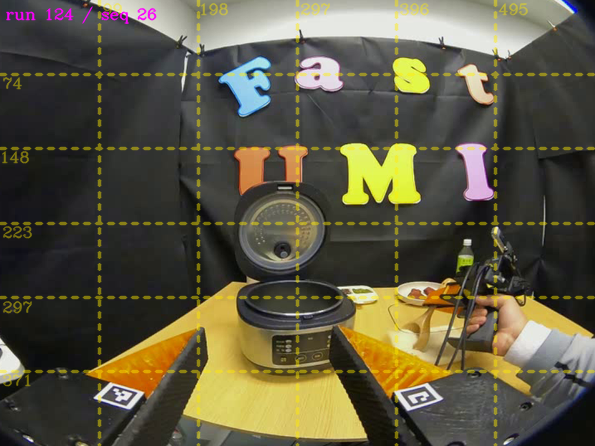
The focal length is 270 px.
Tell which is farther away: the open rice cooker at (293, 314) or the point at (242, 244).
The point at (242, 244), by depth.

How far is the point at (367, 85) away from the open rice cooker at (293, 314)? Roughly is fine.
The distance is about 112 centimeters.

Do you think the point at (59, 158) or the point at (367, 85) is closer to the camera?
The point at (59, 158) is nearer the lens.

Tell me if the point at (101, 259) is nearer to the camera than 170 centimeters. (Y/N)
Y.

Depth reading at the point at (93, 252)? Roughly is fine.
It's 71 centimeters away.

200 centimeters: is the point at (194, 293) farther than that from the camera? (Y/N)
N.

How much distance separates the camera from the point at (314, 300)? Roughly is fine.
That's 50 centimeters.

